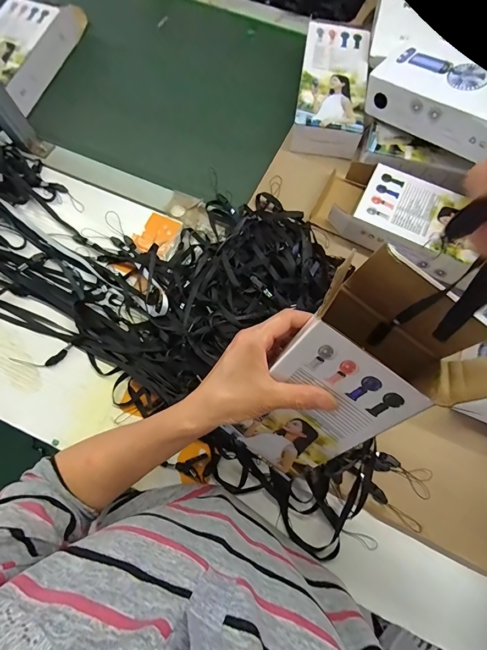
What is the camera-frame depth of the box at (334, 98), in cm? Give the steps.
Opposite edges: (345, 25), (325, 156)
Real size across the view ≈ 20.7 cm
Size in pixels = √((345 − 325)² + (156 − 25)²) = 133 px
Focal length ≈ 330 px
Distance from the camera = focal length × real size ÷ size in pixels = 330 × 20.7 ÷ 133 = 51.4 cm
